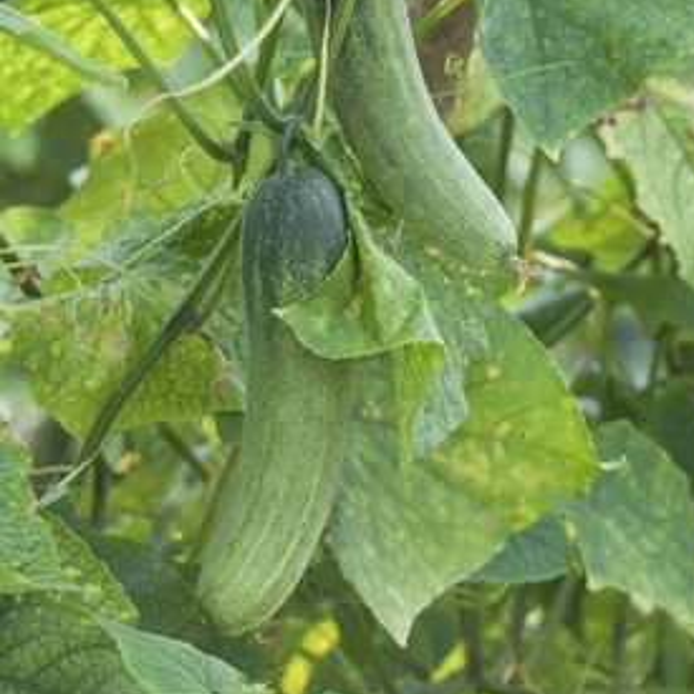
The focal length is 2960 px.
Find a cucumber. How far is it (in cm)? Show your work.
Pixel: (278, 410)
Opposite edges: (258, 627), (304, 167)
Span in pixels = √((304 − 258)² + (627 − 167)²) = 462 px
Real span ≈ 17.4 cm
Depth = focal length × real span ÷ span in pixels = 2960 × 17.4 ÷ 462 = 111.5 cm
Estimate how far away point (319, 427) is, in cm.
112.3
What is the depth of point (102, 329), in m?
1.287
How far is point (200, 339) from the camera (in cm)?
127.4
